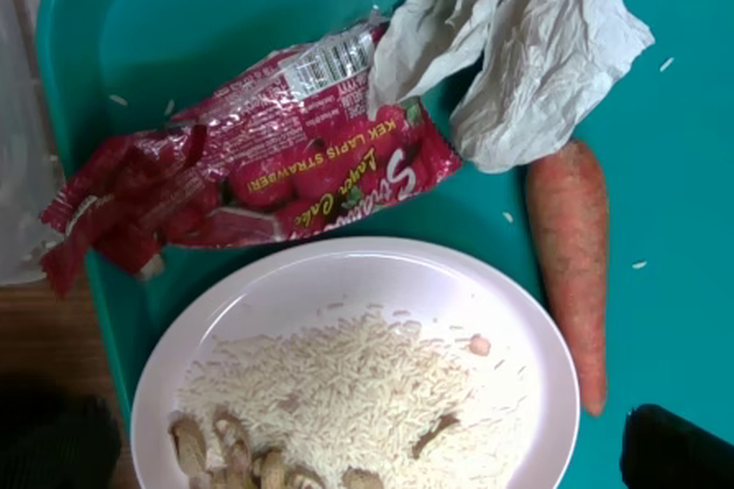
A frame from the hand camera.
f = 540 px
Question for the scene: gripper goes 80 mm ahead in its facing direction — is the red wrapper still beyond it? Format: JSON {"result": true}
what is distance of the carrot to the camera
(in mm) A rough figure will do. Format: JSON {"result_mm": 202}
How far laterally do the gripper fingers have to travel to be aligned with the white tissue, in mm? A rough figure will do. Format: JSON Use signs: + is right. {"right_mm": 43}
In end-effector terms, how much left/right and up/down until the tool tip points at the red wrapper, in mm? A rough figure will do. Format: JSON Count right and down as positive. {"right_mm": -39, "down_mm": -12}
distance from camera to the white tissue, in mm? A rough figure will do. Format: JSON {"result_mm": 144}
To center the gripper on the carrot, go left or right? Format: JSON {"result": "right"}
